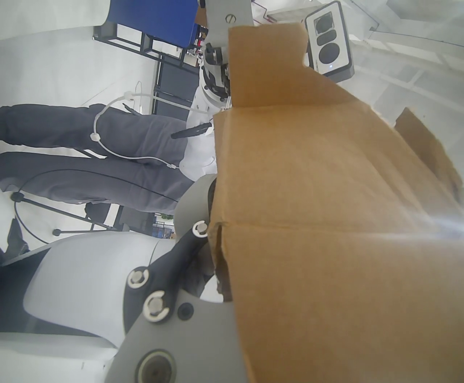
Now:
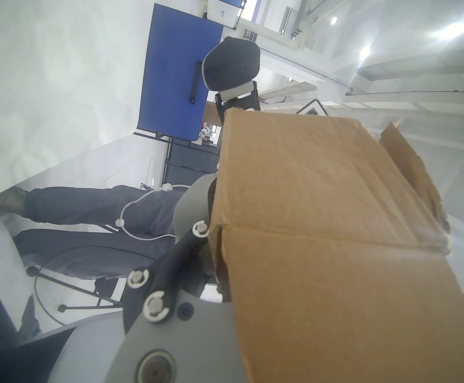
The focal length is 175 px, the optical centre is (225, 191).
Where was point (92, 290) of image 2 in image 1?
[83, 215]
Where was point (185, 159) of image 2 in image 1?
[177, 87]
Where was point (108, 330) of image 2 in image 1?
[88, 247]
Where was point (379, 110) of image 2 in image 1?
[401, 55]
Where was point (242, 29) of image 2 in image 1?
out of view
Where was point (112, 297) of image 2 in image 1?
[105, 223]
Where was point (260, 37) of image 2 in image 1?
out of view
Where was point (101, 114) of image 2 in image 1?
out of view
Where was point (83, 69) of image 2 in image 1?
out of view
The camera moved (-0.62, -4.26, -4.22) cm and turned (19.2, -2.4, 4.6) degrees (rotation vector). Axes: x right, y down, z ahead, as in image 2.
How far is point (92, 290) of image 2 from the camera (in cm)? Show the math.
Match in image 1: (83, 215)
Lens distortion: too large to triangulate
Estimated depth ≈ 127.5 cm
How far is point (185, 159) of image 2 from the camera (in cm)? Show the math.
Match in image 1: (177, 87)
Lens distortion: small
Corrected for the turn = (177, 87) rotated by (-19.2, 2.4, -4.6) degrees = (185, 159)
Disparity in x = 185 - 185 = 0 px, too small to triangulate
Estimated depth ≈ 430.9 cm
